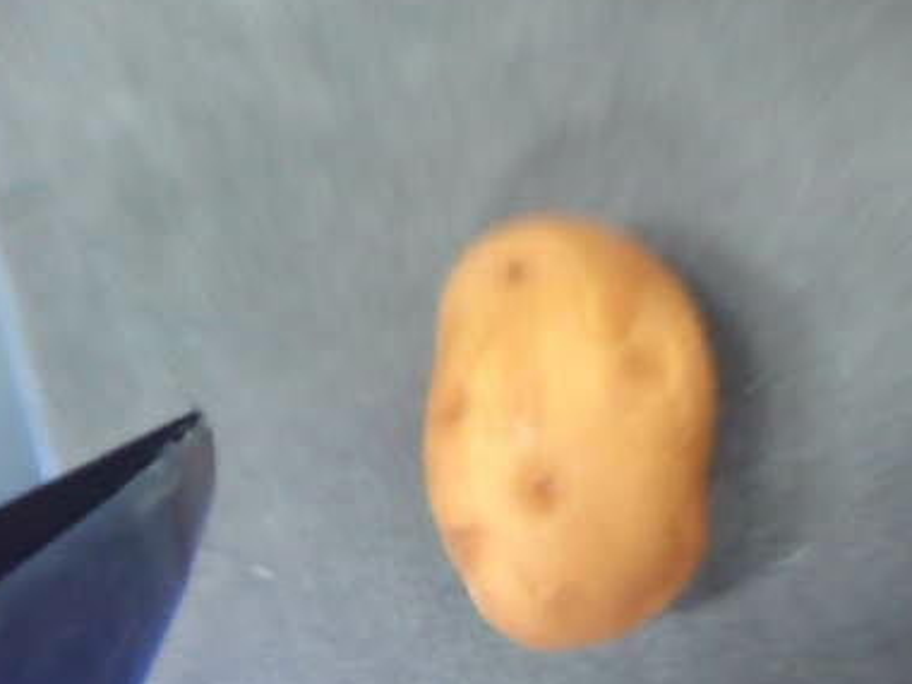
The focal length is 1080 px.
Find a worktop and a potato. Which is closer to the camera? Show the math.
Worktop: pixel (826, 20), depth ≈ 28.8 cm
Potato: pixel (570, 426), depth ≈ 21.1 cm
Comparison: 21.1 < 28.8
Answer: potato
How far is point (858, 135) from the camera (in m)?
0.278
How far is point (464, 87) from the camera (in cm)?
29.2
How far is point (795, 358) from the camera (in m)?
0.264
